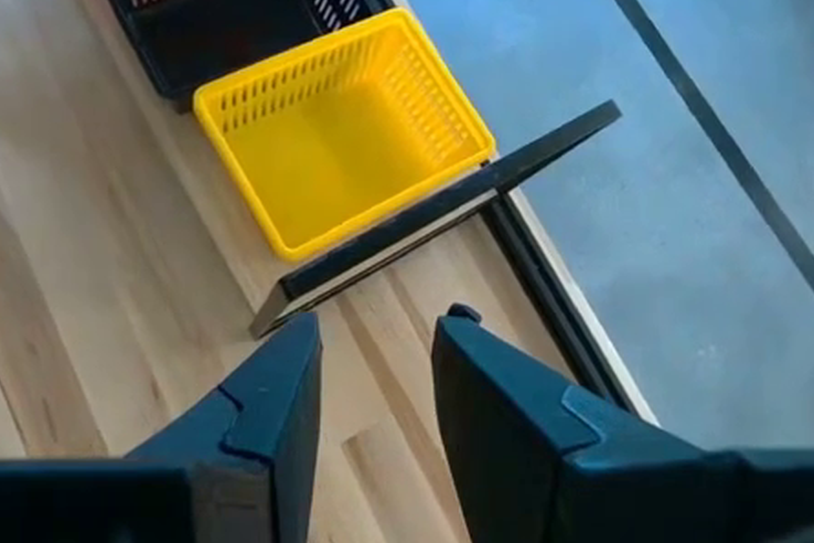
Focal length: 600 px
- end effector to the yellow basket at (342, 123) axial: 34.5cm
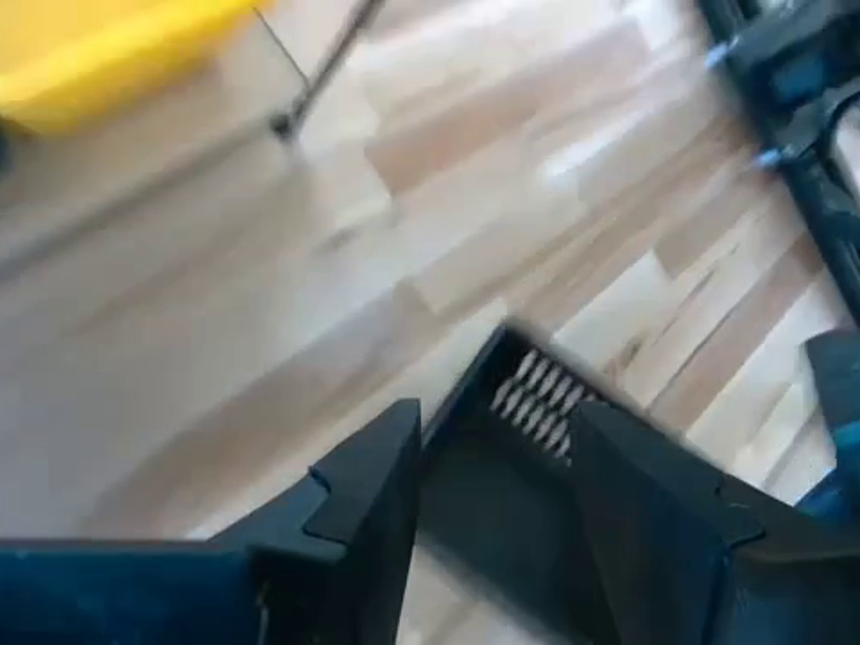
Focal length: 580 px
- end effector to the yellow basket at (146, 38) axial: 11.6cm
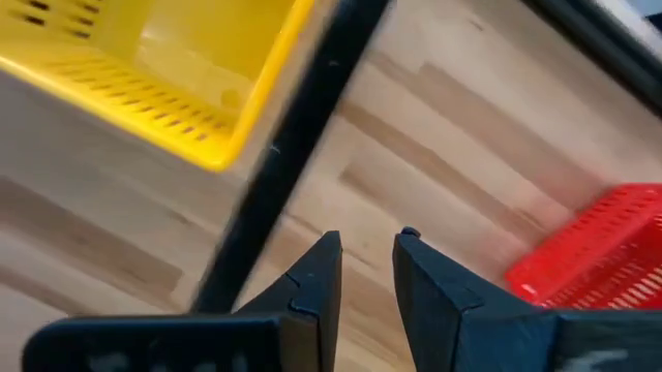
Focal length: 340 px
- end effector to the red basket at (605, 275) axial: 15.8cm
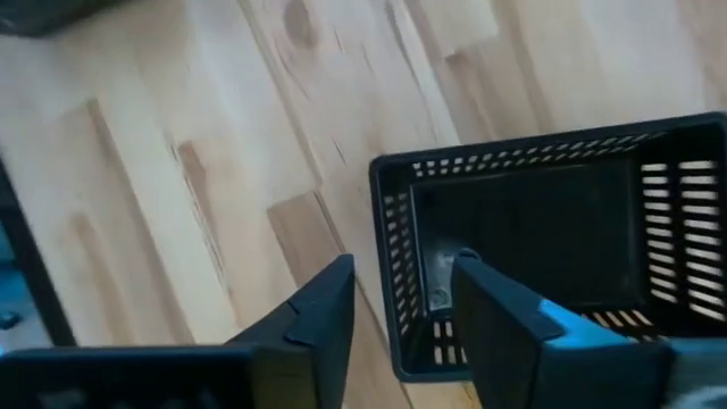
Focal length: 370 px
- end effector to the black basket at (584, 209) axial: 10.2cm
